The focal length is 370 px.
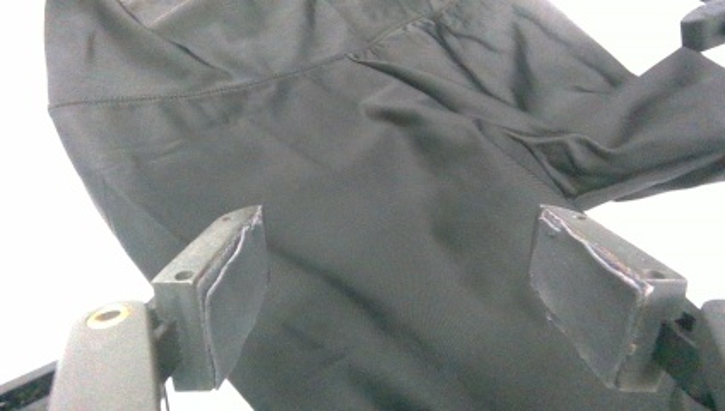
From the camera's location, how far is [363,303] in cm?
15.0

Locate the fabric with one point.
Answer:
[385, 213]

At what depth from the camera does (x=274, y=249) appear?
0.519 feet

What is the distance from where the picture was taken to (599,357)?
7.0cm

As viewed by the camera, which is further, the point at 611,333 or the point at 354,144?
the point at 354,144

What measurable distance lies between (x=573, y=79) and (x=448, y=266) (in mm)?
190

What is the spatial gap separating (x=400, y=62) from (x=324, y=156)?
0.101m

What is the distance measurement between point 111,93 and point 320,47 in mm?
125

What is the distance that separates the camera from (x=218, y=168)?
7.00 inches

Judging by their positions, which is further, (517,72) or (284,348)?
(517,72)

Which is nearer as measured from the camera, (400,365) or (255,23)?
(400,365)

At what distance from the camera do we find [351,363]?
5.38 inches

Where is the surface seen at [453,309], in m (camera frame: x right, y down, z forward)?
(0.038, 0.043, 0.154)

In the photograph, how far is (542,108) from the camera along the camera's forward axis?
238 millimetres

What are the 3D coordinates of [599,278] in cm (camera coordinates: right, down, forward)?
(4.5, 1.4, 7.1)

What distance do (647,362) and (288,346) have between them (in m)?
0.109

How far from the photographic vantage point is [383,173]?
190 mm

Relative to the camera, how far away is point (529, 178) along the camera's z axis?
7.95 inches
